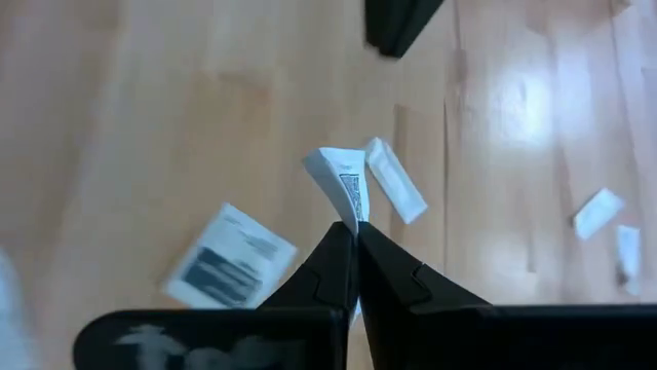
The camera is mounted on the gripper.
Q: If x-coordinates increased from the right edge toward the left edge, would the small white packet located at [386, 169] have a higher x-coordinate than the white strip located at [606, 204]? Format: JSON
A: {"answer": "yes"}
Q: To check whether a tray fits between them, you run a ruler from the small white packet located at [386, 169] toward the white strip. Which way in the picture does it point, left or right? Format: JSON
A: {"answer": "right"}
